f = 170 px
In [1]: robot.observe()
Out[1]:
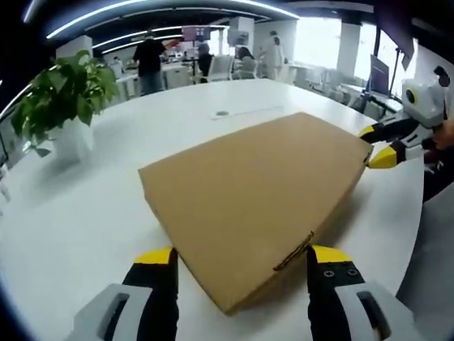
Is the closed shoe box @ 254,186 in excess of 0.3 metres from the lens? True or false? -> false
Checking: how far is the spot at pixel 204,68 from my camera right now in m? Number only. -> 2.38
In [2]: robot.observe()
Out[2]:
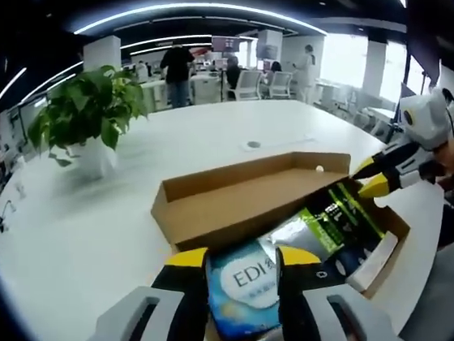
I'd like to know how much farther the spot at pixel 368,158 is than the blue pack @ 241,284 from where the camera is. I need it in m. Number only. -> 0.04
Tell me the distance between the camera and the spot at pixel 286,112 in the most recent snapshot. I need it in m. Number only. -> 0.83
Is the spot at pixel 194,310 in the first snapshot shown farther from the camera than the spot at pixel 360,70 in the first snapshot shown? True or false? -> false
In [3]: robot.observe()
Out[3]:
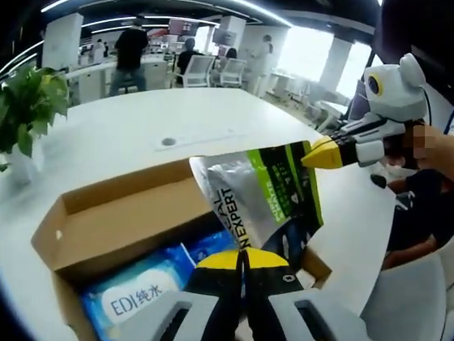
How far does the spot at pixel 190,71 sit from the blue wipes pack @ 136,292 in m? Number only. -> 2.64
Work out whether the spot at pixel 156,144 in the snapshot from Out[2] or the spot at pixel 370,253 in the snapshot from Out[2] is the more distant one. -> spot at pixel 156,144 in the snapshot from Out[2]
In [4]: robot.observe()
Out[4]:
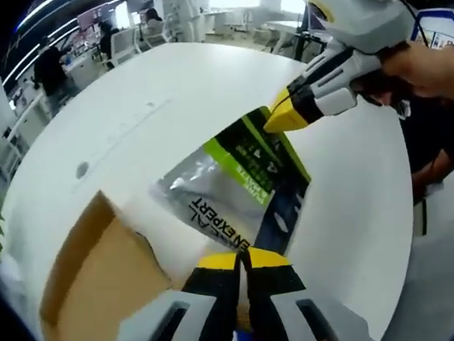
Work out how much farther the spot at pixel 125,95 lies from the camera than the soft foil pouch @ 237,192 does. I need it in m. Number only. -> 0.25
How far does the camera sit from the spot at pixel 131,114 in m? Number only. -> 0.34
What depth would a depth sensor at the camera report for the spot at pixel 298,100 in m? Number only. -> 0.13
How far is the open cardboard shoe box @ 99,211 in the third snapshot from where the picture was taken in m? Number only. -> 0.22
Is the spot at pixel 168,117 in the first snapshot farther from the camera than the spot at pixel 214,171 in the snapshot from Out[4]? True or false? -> true
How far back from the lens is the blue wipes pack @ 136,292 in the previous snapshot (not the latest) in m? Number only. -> 0.14
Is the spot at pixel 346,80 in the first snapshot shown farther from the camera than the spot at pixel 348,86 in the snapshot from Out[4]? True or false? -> true
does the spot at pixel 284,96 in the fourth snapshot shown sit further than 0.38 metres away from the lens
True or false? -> false
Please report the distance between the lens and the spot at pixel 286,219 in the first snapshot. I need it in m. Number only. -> 0.11
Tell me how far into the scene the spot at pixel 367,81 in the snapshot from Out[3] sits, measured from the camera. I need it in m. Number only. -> 0.13
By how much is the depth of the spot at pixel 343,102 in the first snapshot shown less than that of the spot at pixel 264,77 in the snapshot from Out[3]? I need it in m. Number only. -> 1.50
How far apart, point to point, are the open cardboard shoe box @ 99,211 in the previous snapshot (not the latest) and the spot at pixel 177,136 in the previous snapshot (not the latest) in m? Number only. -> 0.32
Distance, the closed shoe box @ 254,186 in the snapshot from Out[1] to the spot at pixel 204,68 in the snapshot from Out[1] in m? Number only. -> 2.80
